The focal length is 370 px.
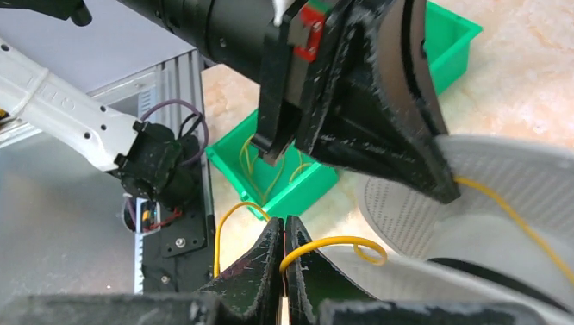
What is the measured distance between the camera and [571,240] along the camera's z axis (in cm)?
17.0

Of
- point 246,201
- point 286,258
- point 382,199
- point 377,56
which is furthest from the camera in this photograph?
point 246,201

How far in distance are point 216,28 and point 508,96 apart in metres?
0.468

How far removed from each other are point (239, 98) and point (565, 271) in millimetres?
543

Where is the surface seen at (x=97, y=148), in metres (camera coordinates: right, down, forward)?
(-0.213, -0.015, 0.423)

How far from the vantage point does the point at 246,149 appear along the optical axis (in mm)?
552

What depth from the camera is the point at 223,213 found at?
1.786 ft

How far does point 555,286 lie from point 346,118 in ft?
0.413

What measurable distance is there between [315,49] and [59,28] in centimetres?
68.9

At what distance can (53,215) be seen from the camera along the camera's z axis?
64.7 cm

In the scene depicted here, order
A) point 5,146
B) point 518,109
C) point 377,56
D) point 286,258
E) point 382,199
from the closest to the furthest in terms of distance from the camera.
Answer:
point 286,258
point 377,56
point 382,199
point 518,109
point 5,146

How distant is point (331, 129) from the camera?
0.182 meters

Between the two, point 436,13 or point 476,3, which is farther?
point 476,3

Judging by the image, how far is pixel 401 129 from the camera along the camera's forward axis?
0.156 m

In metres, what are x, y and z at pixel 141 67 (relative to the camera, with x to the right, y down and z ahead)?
(-0.290, -0.190, 0.756)

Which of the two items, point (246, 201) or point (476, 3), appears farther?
point (476, 3)

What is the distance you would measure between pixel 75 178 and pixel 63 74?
21.3 cm

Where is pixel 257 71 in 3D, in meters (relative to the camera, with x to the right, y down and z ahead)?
(-0.012, -0.038, 0.157)

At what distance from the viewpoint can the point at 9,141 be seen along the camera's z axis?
0.792 metres

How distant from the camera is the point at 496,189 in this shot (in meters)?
0.173

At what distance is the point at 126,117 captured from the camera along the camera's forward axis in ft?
1.469

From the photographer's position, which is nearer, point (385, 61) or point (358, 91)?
point (385, 61)

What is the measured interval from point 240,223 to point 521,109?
1.333 feet
